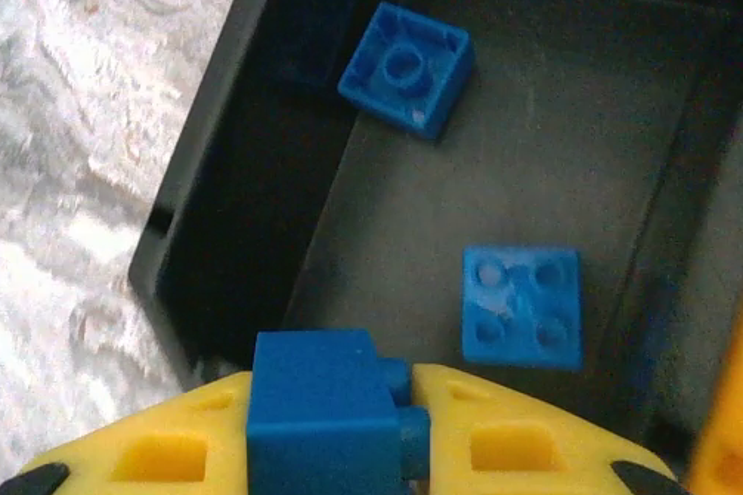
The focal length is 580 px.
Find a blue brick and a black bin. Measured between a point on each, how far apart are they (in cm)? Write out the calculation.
Blue brick: pixel (318, 424), depth: about 6.8 cm
Black bin: pixel (234, 181), depth: about 15.1 cm
Offset in the image plane: about 3.7 cm
Depth offset = 15.1 - 6.8 = 8.3 cm
Distance = sqrt(offset in the image plane^2 + depth offset^2) = sqrt(3.7^2 + 8.3^2) = 9.1 cm
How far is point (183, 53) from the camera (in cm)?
24.3
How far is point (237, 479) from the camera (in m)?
0.060
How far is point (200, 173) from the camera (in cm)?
13.8
